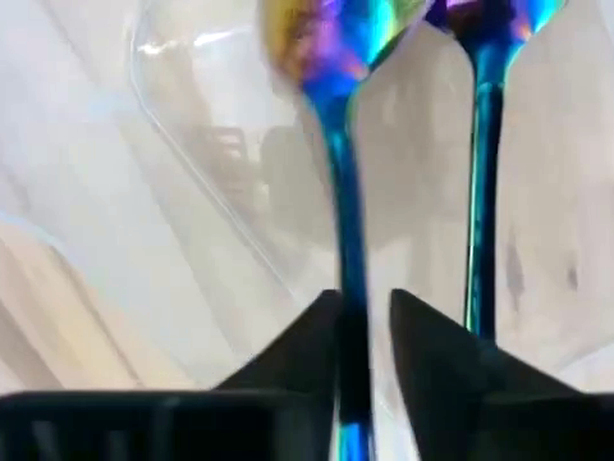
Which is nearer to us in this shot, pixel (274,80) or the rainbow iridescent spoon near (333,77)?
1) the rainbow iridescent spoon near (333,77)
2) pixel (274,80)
1) the rainbow iridescent spoon near (333,77)
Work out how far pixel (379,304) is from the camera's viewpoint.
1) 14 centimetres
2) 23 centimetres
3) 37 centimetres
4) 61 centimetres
1) 14 centimetres
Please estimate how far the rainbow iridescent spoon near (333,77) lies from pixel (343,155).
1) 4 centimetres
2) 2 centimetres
2) 2 centimetres
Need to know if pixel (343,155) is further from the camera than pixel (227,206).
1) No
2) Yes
1) No
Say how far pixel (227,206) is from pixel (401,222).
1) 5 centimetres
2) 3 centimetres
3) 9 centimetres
1) 5 centimetres
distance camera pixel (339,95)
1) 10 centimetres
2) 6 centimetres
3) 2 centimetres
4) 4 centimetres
1) 10 centimetres
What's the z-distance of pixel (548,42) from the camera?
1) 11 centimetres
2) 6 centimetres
1) 11 centimetres
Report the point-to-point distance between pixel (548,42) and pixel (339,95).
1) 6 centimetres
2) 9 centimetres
1) 6 centimetres
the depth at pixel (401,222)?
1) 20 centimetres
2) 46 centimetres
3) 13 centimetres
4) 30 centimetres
3) 13 centimetres
